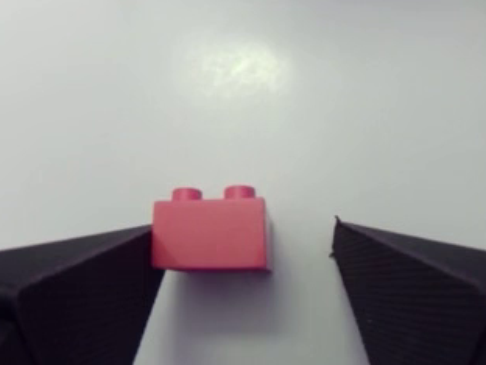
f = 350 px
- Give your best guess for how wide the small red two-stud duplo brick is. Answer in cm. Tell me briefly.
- The width across the small red two-stud duplo brick works out to 2cm.
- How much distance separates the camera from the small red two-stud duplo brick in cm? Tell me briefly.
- The distance from the camera to the small red two-stud duplo brick is 9cm.
